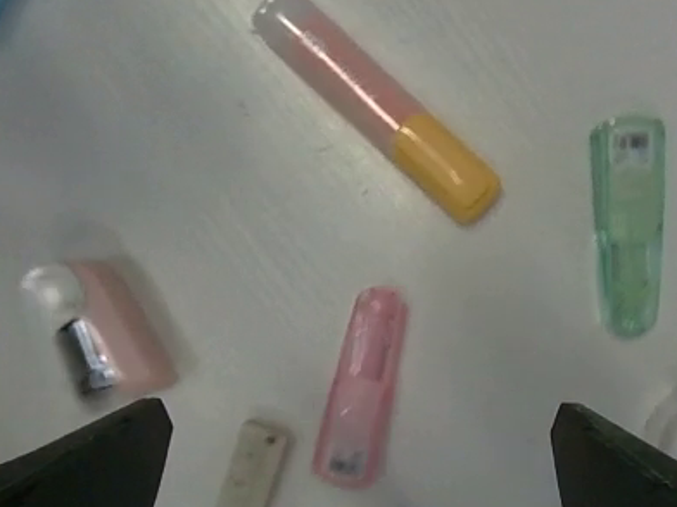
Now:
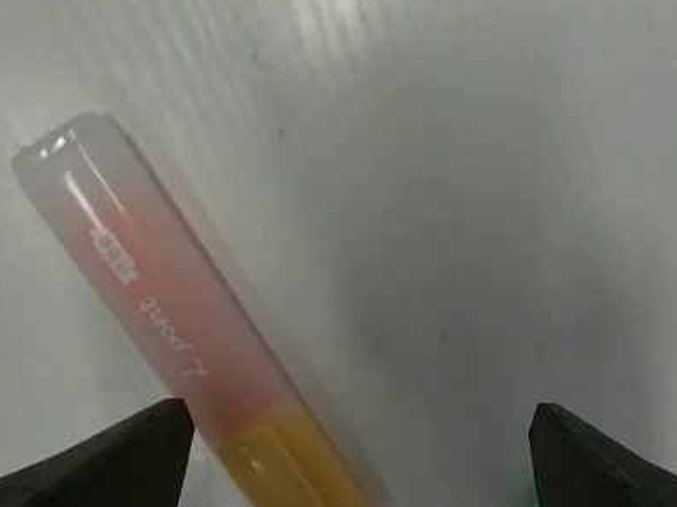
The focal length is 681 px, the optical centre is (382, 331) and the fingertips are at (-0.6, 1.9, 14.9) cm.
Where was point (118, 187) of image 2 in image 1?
[306, 12]
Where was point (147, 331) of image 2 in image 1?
[337, 80]
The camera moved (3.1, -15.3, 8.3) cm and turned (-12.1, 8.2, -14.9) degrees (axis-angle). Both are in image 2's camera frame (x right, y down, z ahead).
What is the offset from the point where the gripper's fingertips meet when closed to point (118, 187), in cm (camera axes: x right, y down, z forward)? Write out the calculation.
Same point in image 1: (306, 12)
Lens distortion: small
With the camera's turn undone = (306, 12) rotated by (12.1, -8.2, 14.9) degrees = (308, -218)
Disparity in y = -218 − 187 = -405 px
Pixels from centre = -218 − 331 = -549 px
Depth = (focal length × move down − pixels from centre × move ahead) / disparity = (681 × (-15.3) − (-549) × 8.3) / (-405) = (-10419.3 − (-4556.7)) / (-405) = -5862.6 / (-405) = 14.5 cm
Right of the camera = (x − centre x) × depth / focal length = (118 − 382) × 14.5 / 681 = -5.6 cm
Down from the camera = (y − centre y) × depth / focal length = (187 − 331) × 14.5 / 681 = -3.1 cm
From the fingertips = (right, down, depth) − fingertips = (-5.6, -3.1, 14.5) − (-0.6, 1.9, 14.9) = (-5.0, -5.0, -0.4) cm
Between the fingers? no
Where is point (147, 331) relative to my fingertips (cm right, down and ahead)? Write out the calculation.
Same point in image 1: (337, 80)
Lens distortion: small
With the camera's turn undone = (337, 80) rotated by (12.1, -8.2, 14.9) degrees = (323, -121)
Disparity in y = -121 − 331 = -452 px
Pixels from centre = -121 − 331 = -452 px
Depth = (focal length × move down − pixels from centre × move ahead) / disparity = (681 × (-15.3) − (-452) × 8.3) / (-452) = (-10419.3 − (-3751.6)) / (-452) = -6667.7 / (-452) = 14.8 cm
Right of the camera = (x − centre x) × depth / focal length = (147 − 382) × 14.8 / 681 = -5.1 cm
Down from the camera = (y − centre y) × depth / focal length = (331 − 331) × 14.8 / 681 = 0.0 cm
From the fingertips = (right, down, depth) − fingertips = (-5.1, 0.0, 14.8) − (-0.6, 1.9, 14.9) = (-4.5, -1.9, -0.1) cm
Between the fingers? maybe
